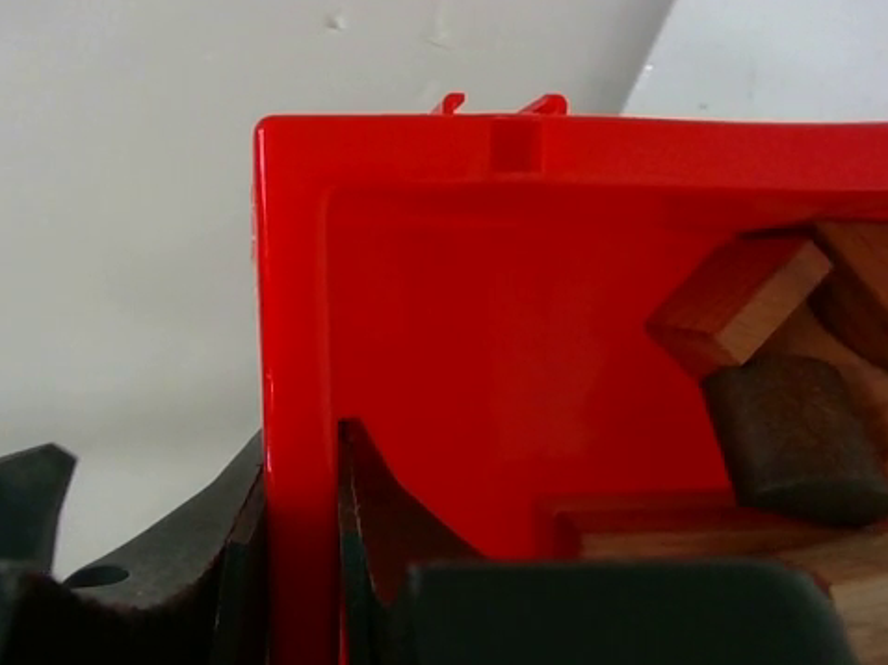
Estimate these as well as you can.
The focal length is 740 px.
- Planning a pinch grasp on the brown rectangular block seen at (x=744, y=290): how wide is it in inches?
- 0.9 inches.
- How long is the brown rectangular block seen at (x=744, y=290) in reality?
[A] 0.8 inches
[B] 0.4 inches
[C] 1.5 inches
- [C]
